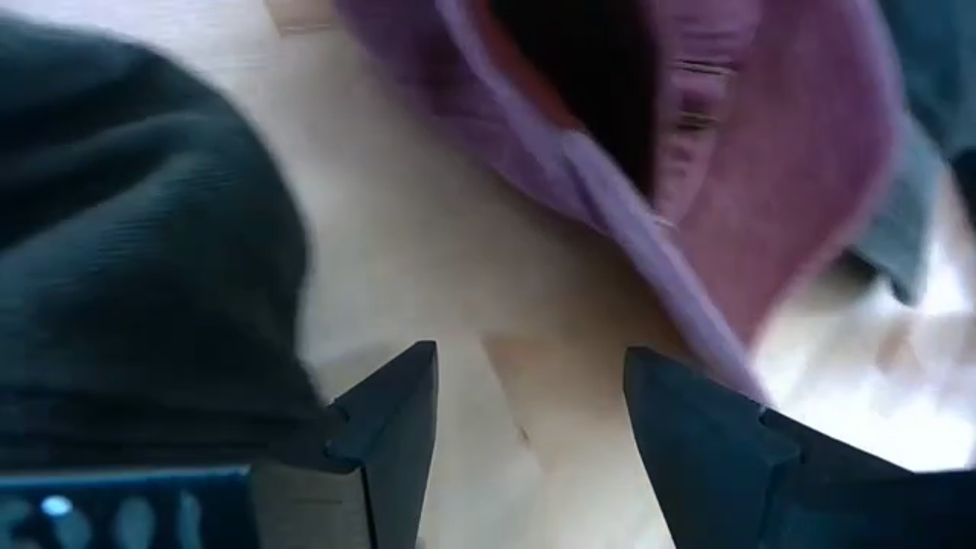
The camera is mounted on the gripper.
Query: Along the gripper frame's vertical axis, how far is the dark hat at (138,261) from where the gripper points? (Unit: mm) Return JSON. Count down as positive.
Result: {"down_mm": -28}
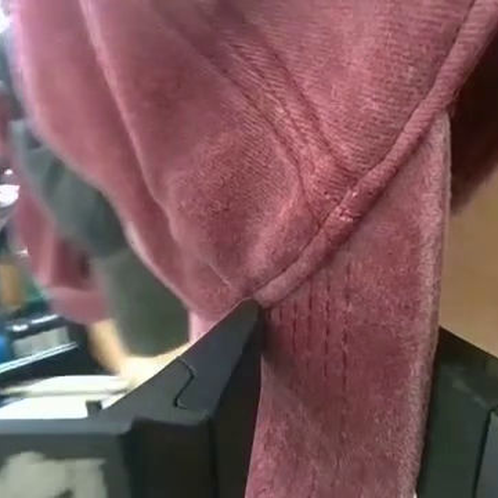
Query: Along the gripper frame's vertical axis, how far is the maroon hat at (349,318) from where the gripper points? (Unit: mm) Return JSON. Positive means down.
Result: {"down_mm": -13}
